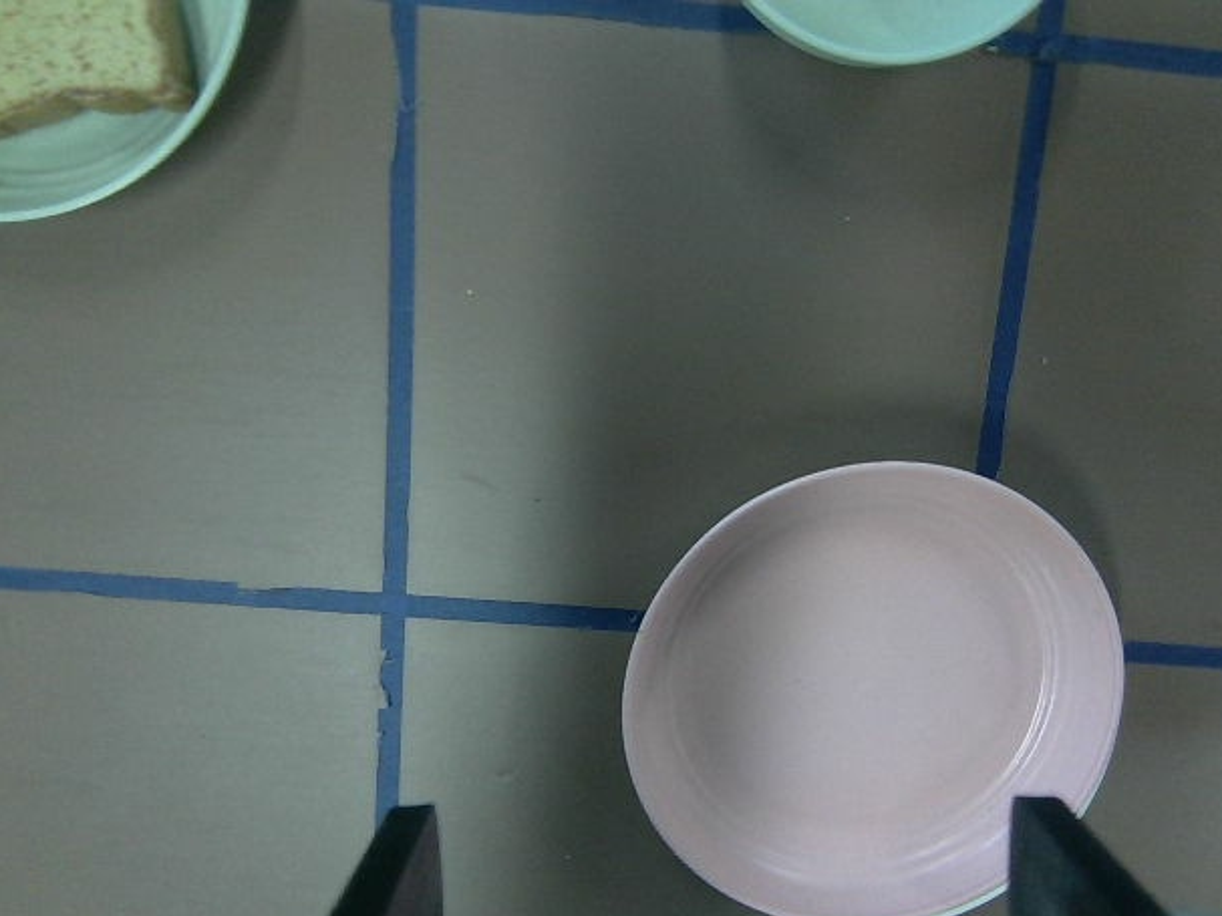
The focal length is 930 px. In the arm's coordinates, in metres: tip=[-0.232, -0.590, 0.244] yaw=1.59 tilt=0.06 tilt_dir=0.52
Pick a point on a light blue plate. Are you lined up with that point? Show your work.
Light blue plate: at (57, 170)
Where the gripper would land: (658, 528)
Error right in the image ≈ -0.235 m
Error up in the image ≈ 0.150 m
Image right, in the arm's axes = (cos(yaw), sin(yaw)) = (cos(1.59), sin(1.59)) = (-0.019, 1.000)
Image up, in the arm's axes = (-sin(yaw), cos(yaw)) = (-1.000, -0.019)
Move = error right × image right + error up × image up = -0.235 × (-0.019, 1.000) + 0.150 × (-1.000, -0.019) = (-0.146, -0.238) m
Target = tip + move = (-0.232, -0.590) + (-0.146, -0.238) = (-0.378, -0.828) m
Length of the move = √((-0.146)² + (-0.238)²) = 0.279 m
Lined up (within 0.02 m)? 0.279 ≥ 0.02, so no
